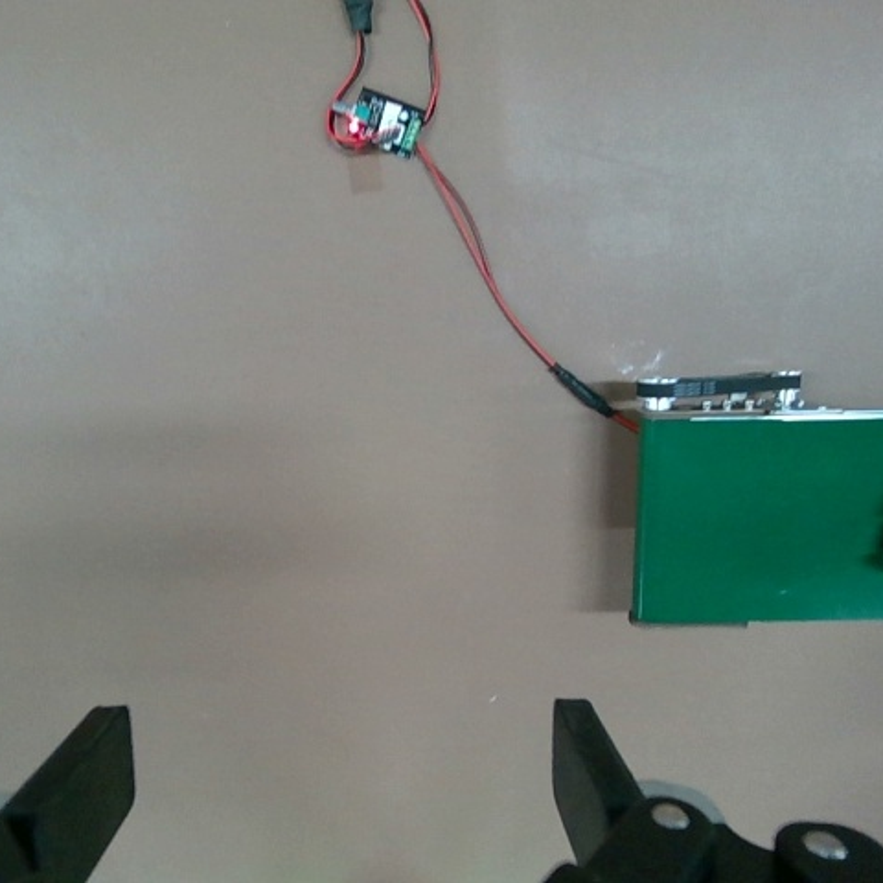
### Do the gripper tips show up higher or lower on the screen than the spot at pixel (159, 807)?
In the photo, the gripper tips appear higher than the spot at pixel (159, 807).

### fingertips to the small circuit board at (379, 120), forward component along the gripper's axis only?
Looks like 14 in.

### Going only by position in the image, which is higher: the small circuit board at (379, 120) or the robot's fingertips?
The small circuit board at (379, 120) is higher in the image.

